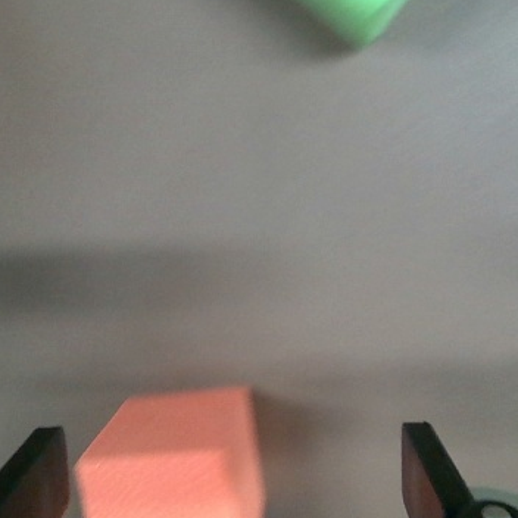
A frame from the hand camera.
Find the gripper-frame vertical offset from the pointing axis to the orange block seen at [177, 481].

0.036 meters down

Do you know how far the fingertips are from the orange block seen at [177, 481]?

0.054 meters

